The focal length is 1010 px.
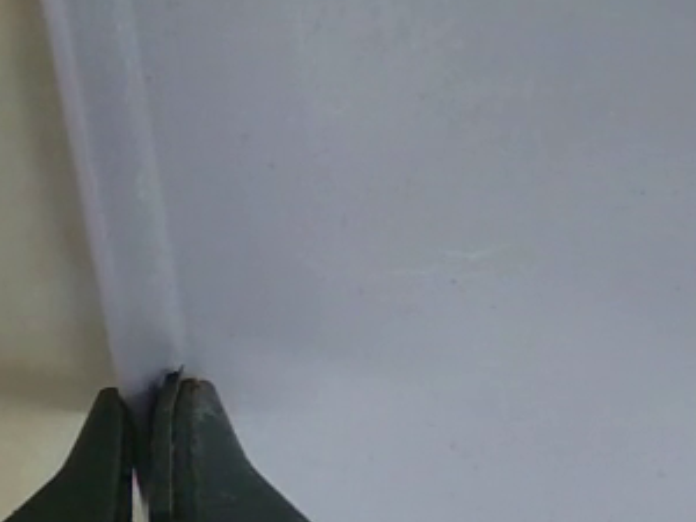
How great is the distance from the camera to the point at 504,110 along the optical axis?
0.474 feet

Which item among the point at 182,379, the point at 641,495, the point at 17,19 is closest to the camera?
the point at 17,19

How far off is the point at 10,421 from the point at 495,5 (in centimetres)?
9.3

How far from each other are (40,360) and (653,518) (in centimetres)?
10.4

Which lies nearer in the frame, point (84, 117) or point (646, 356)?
point (84, 117)

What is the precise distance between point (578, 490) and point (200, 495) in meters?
0.087

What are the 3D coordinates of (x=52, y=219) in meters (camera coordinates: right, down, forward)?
(-0.042, -0.006, 0.139)

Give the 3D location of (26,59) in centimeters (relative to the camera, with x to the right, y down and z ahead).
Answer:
(-4.3, -2.7, 13.0)

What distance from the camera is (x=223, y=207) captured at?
0.141 m

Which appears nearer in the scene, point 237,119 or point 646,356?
point 237,119

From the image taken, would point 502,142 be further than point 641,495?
No

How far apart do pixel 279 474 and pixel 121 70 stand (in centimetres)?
6.8

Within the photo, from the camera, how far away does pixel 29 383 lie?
14.7 centimetres

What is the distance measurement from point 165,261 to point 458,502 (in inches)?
2.52

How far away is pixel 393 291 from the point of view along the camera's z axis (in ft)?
0.497

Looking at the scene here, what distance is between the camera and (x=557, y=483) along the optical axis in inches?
6.72

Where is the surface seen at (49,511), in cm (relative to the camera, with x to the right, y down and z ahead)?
(-2.9, 2.4, 9.3)

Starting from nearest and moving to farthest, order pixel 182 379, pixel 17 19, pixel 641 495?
pixel 17 19
pixel 182 379
pixel 641 495

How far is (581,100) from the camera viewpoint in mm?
146

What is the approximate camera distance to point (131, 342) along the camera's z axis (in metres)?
0.147

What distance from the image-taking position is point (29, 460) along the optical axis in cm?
15.2

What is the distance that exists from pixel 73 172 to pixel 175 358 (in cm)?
3.2

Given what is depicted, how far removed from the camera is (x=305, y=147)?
0.461ft
